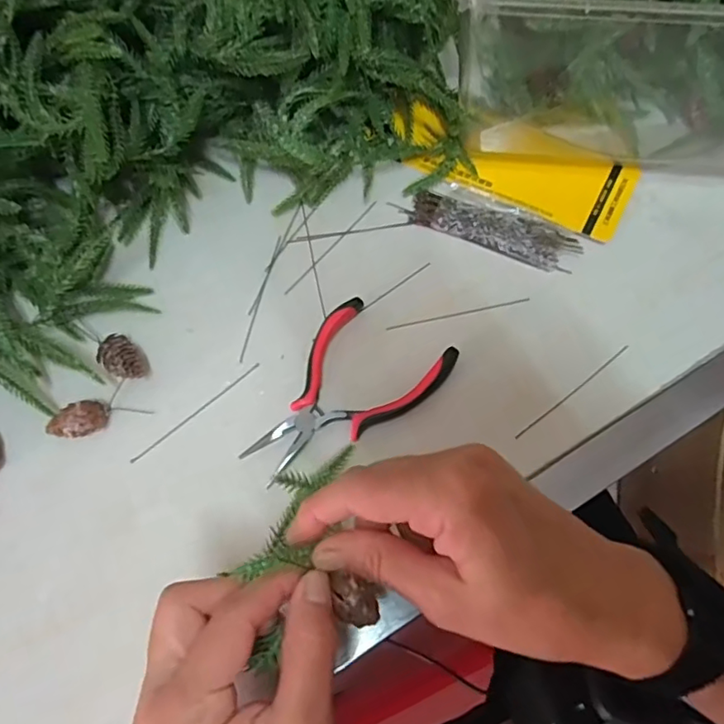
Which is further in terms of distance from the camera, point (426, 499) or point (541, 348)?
point (541, 348)

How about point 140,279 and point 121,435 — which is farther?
point 140,279

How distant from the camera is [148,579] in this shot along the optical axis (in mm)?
339

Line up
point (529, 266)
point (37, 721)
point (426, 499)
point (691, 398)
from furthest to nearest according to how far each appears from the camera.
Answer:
point (529, 266), point (691, 398), point (37, 721), point (426, 499)

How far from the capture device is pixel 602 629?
0.21m

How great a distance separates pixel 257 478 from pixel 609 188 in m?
0.32

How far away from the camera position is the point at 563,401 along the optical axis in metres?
0.37

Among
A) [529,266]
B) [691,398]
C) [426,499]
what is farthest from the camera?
[529,266]

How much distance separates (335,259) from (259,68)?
0.446 feet

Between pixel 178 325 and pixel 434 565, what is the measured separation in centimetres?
25.5

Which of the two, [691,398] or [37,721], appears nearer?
[37,721]

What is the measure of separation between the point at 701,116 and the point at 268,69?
0.32 metres

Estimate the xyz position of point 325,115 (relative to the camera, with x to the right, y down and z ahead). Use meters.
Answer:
(-0.029, -0.191, 0.446)

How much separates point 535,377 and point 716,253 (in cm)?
16.5

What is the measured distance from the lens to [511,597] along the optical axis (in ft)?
0.69

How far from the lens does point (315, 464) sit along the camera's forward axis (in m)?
0.35

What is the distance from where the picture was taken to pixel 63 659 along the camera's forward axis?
32.3 centimetres

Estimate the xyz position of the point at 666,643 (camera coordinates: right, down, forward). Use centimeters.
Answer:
(11.3, 10.4, 21.3)

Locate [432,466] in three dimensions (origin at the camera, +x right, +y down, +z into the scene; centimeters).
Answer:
(2.8, 4.1, 22.4)

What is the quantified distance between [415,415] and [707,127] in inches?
12.10

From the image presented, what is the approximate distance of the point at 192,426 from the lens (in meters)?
0.37

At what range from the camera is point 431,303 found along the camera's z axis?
399 mm

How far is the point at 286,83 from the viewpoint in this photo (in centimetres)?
41.0
